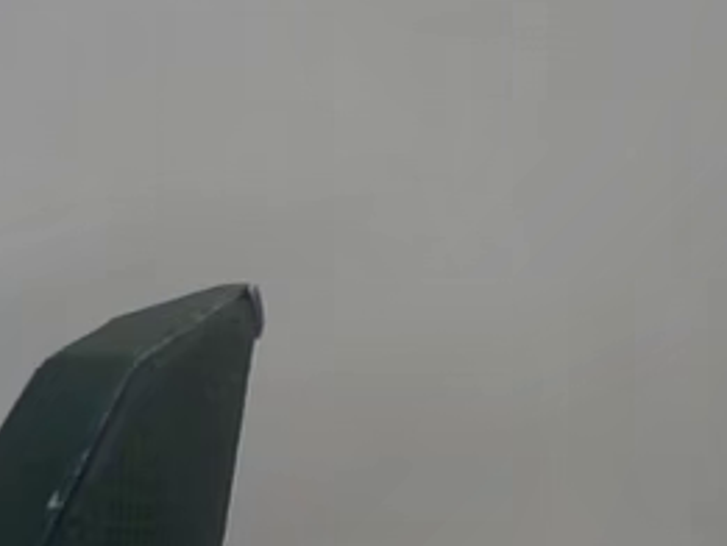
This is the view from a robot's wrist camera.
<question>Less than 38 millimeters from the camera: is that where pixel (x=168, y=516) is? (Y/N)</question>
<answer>N</answer>
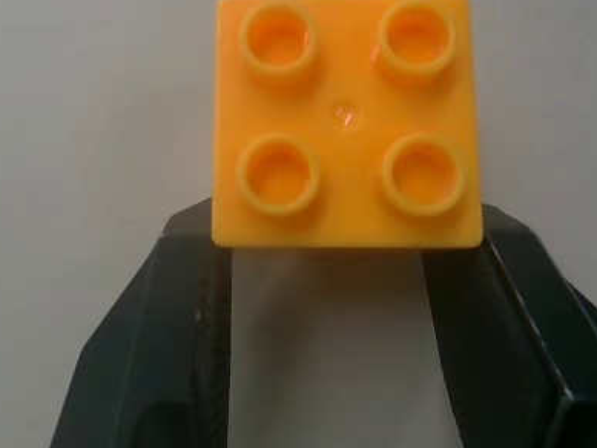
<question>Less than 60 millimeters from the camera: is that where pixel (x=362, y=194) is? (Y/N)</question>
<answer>N</answer>
